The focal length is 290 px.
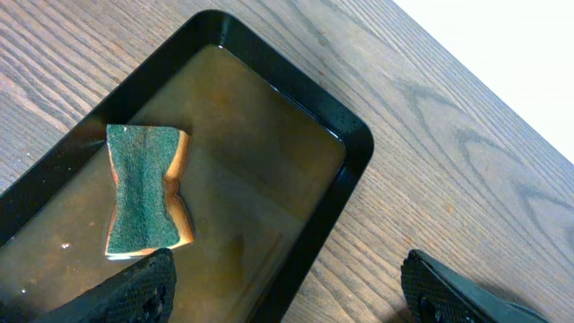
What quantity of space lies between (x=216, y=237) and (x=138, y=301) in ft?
0.531

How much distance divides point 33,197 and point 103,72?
10.8cm

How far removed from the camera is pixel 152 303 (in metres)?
0.083

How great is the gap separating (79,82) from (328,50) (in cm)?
23.3

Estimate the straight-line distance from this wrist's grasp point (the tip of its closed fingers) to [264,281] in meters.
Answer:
0.160

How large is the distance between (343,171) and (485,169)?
20.5cm

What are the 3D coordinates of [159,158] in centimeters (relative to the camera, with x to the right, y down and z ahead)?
(-9.2, -0.2, 20.5)

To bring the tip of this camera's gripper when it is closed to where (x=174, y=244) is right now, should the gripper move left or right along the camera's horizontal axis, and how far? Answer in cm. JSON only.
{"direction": "left", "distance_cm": 7.7}

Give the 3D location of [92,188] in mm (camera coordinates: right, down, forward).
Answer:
(-145, 20, 213)

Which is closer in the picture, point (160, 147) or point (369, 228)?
point (160, 147)

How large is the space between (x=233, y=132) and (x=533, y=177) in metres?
0.393

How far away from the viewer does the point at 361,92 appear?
317 mm

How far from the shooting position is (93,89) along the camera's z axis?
230 mm

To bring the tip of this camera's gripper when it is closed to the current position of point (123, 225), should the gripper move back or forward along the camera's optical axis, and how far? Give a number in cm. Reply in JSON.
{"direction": "forward", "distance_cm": 9.3}

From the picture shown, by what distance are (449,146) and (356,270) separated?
0.189 meters

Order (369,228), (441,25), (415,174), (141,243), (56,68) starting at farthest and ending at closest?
(441,25)
(415,174)
(369,228)
(56,68)
(141,243)

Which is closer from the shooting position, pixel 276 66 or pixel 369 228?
pixel 276 66

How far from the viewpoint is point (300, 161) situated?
0.273 meters

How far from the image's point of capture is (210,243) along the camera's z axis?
233mm

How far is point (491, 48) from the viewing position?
33.9 cm

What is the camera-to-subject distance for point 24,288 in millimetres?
189

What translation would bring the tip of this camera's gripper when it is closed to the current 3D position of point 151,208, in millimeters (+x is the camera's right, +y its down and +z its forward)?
(-92, -2, 100)

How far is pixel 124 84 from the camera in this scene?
20.1cm

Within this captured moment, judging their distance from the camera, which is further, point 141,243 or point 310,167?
point 310,167

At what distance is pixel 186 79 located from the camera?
0.834ft

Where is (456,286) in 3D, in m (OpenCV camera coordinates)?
(0.040, 0.030, 0.069)

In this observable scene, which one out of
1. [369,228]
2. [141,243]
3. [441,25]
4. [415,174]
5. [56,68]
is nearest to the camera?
[141,243]
